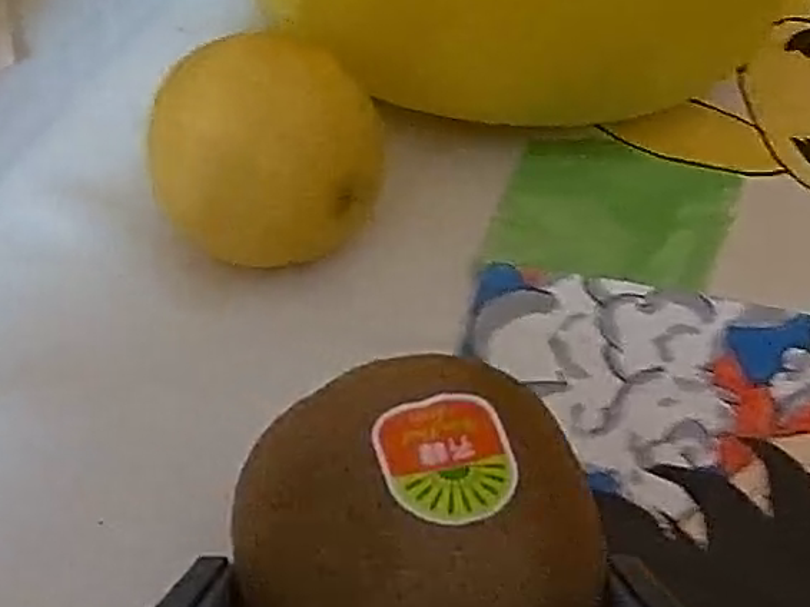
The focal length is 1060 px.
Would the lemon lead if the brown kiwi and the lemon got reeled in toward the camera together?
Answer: No.
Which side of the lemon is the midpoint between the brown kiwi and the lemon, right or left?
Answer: Right.
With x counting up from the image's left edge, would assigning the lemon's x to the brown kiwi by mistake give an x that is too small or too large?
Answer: Too small.
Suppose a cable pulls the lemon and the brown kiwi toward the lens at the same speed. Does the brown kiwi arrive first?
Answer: Yes.
